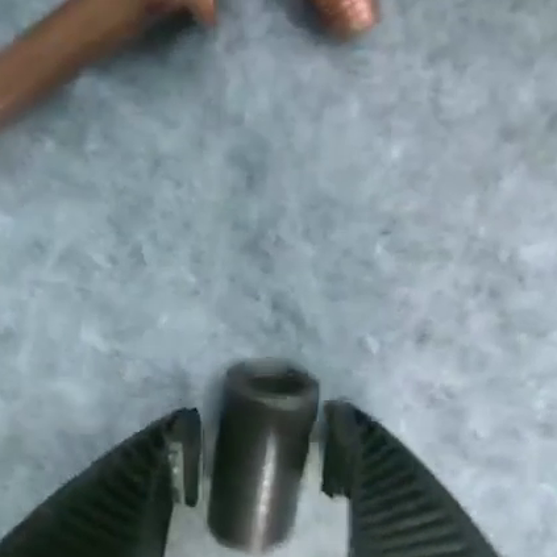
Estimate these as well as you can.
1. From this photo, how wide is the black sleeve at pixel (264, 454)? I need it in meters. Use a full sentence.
Edge to edge, the black sleeve at pixel (264, 454) spans 0.017 meters.
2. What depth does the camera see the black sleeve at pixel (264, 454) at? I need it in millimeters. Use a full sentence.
Seen from the camera, the black sleeve at pixel (264, 454) lies at a depth of 107 millimeters.
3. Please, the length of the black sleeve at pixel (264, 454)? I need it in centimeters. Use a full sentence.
At full length, the black sleeve at pixel (264, 454) measures close to 3.7 centimeters.
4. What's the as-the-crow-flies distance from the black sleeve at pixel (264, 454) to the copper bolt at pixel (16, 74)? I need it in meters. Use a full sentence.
The copper bolt at pixel (16, 74) lies at a distance from the black sleeve at pixel (264, 454) of about 0.073 meters.
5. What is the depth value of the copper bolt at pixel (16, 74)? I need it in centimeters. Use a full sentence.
From the lens, the copper bolt at pixel (16, 74) is about 8.8 centimeters away.
